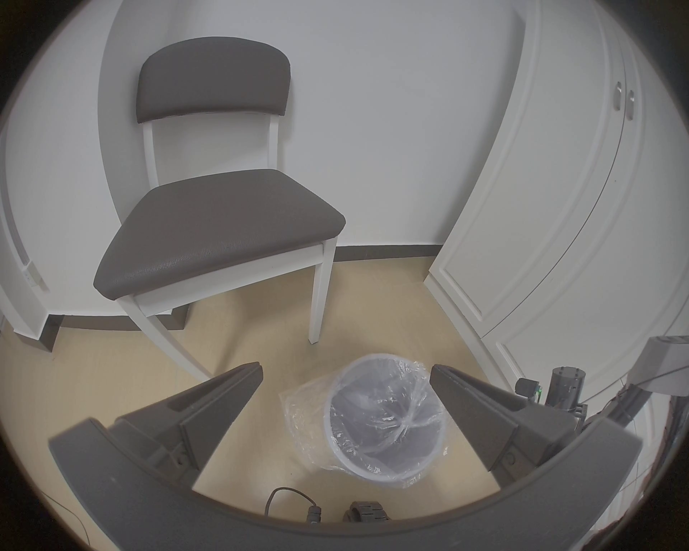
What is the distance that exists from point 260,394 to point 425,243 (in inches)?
42.56

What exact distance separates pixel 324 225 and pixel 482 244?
2.059 feet

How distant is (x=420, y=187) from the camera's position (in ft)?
2.498

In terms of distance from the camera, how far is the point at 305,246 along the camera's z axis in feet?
1.017

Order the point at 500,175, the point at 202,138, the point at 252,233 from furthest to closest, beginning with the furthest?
1. the point at 500,175
2. the point at 202,138
3. the point at 252,233

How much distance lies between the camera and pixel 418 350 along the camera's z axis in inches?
25.05

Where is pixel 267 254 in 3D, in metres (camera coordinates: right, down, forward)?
(-0.107, -0.028, 0.246)

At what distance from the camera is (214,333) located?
524mm

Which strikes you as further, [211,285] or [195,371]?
[195,371]

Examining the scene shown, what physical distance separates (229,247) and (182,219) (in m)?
0.121

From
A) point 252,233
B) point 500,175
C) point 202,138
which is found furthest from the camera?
point 500,175

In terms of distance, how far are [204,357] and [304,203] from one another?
1.802 ft

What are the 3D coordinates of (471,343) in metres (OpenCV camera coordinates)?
(0.536, 0.287, 0.661)

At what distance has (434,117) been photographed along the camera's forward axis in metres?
0.534

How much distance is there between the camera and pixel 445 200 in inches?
33.75

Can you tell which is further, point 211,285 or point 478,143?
point 478,143

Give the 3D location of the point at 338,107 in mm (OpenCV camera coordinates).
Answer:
(-18, -525, 452)

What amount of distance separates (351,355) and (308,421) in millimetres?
245

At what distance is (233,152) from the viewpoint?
44.1 centimetres

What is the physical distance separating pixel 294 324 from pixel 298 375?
0.585 ft

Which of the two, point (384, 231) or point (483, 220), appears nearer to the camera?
point (483, 220)

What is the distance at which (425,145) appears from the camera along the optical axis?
61.5cm

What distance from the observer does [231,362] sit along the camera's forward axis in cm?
47.8
